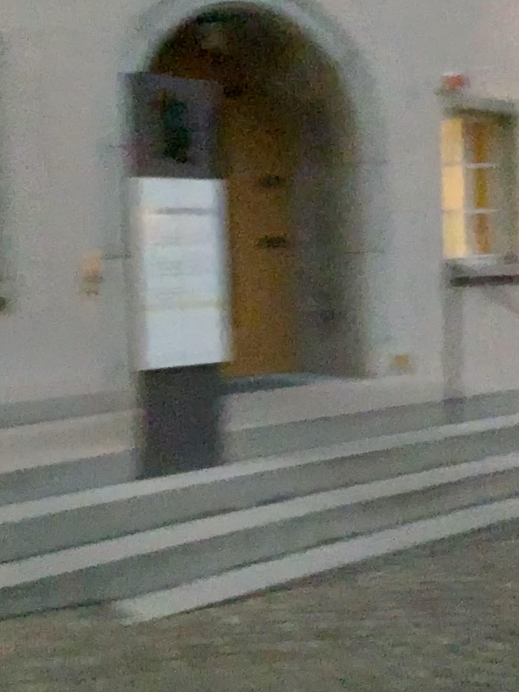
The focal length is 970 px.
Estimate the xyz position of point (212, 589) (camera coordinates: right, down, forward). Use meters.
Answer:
(-0.20, 1.03, 4.17)

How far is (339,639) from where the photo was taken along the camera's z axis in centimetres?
373

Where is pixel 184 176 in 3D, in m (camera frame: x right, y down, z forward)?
(-0.38, -0.87, 4.92)

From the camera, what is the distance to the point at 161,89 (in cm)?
486

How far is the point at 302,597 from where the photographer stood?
4.16 metres

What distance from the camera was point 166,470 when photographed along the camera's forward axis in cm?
494

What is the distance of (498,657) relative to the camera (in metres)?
3.60

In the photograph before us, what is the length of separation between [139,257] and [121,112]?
748 mm

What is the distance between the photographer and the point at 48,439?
470 cm

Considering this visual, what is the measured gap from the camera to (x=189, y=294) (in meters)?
4.99

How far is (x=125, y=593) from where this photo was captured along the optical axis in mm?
4042

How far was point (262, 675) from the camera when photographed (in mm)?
3378

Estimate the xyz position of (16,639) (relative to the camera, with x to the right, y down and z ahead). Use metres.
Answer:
(-0.87, 1.05, 3.56)
